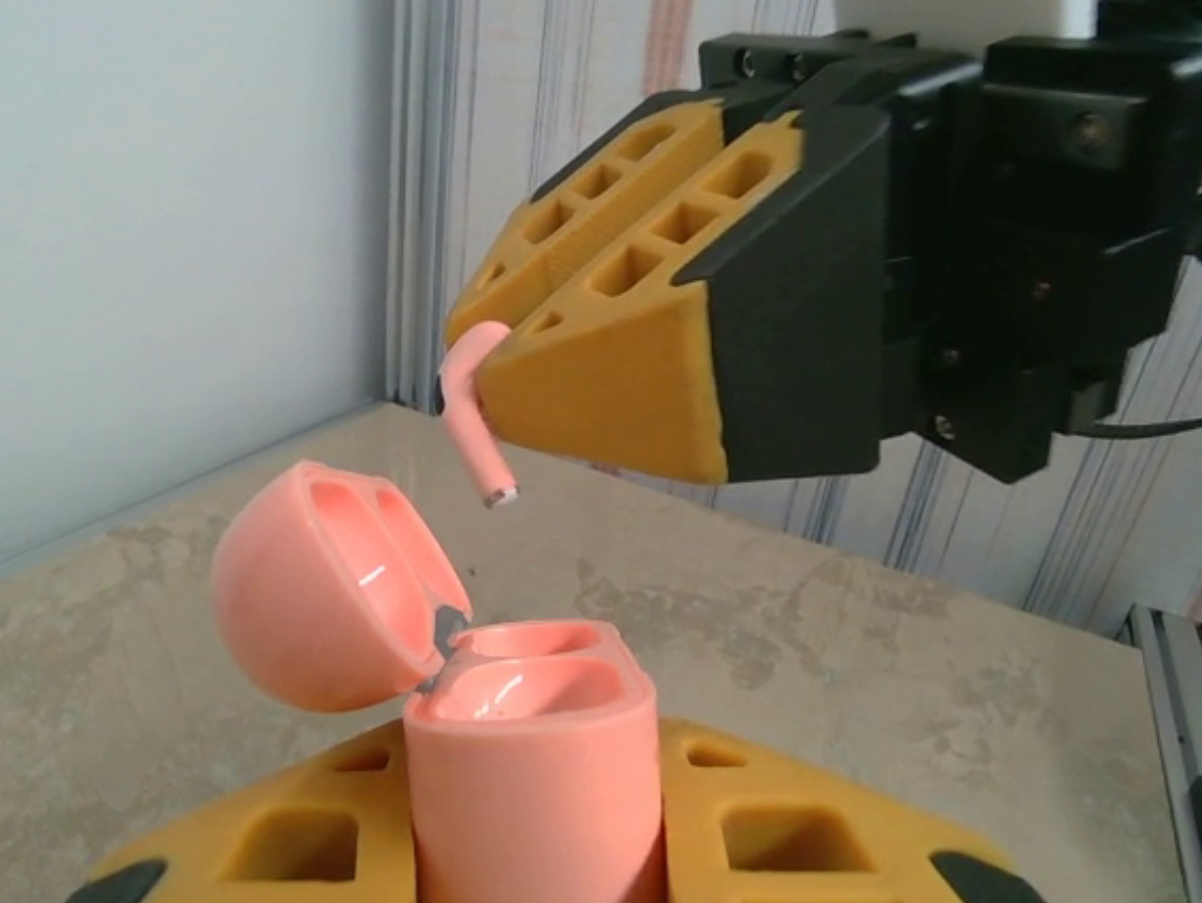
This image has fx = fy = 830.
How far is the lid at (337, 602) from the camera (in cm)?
6.7
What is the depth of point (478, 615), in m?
0.576
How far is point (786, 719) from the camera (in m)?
0.508
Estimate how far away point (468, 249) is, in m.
0.872
